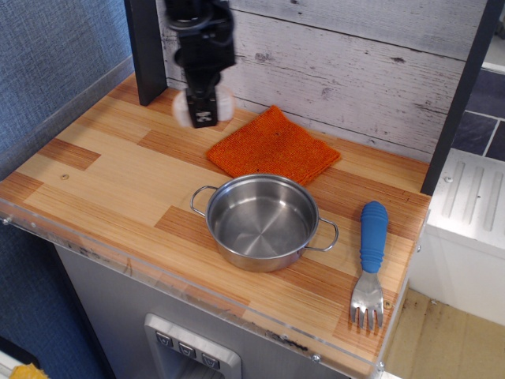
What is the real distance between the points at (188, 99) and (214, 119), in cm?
4.3
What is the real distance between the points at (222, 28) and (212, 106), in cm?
7.1
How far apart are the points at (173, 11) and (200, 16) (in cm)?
2.2
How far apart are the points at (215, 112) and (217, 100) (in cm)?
2.4
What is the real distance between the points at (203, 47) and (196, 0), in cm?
4.4
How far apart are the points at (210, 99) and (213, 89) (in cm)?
0.9
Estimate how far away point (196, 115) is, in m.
0.453
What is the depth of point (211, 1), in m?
0.383
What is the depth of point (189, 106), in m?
0.433
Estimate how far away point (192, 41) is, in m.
0.401
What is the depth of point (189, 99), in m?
0.425
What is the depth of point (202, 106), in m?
0.415
